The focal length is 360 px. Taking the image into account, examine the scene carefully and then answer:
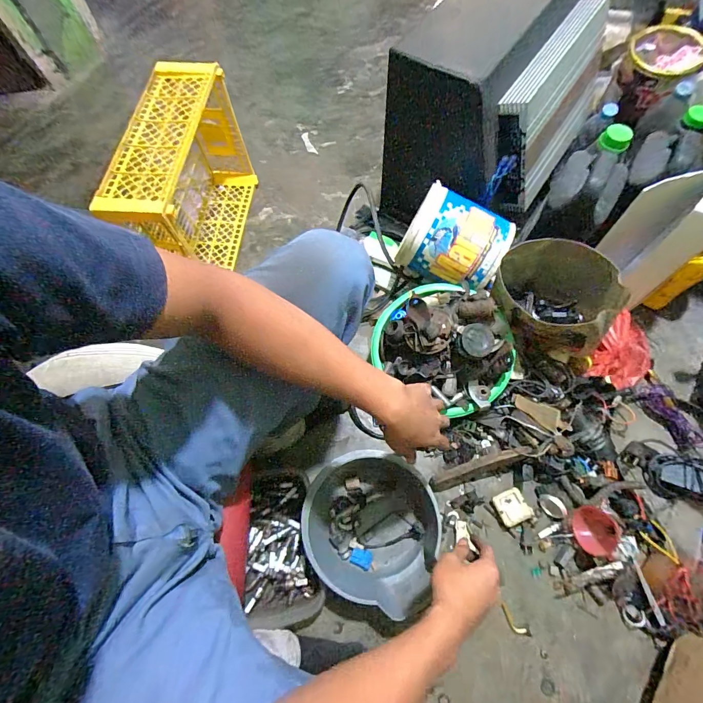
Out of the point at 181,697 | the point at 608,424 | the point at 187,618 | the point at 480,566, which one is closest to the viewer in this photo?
the point at 181,697

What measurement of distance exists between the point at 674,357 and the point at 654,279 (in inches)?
10.36

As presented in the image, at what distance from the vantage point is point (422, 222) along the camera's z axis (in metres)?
0.706

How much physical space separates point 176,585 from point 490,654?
0.547 meters

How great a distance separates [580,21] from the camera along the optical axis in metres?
0.718

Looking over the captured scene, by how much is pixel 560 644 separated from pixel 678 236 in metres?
0.741

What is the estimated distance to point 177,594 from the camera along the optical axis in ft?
1.348

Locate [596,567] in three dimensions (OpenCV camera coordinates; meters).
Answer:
(0.437, 0.385, 0.641)

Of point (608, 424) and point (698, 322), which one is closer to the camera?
point (608, 424)

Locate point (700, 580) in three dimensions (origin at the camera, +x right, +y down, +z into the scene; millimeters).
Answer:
(609, 400, 626)

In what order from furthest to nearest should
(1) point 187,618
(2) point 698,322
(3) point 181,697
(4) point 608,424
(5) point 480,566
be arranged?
(2) point 698,322
(4) point 608,424
(5) point 480,566
(1) point 187,618
(3) point 181,697

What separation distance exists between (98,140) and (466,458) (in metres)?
1.553

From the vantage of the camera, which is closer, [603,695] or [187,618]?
[187,618]

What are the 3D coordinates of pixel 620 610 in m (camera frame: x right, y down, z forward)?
(0.471, 0.452, 0.629)

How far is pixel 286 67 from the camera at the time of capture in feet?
4.163

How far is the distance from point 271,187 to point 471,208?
0.611 m

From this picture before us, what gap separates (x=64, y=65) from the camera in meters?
1.137

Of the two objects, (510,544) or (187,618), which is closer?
(187,618)

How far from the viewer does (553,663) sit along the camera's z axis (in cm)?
61.9

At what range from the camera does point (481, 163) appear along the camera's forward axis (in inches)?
29.91

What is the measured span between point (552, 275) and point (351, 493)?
57.3 centimetres

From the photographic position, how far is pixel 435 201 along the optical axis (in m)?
0.710

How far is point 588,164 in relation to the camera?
0.666 m
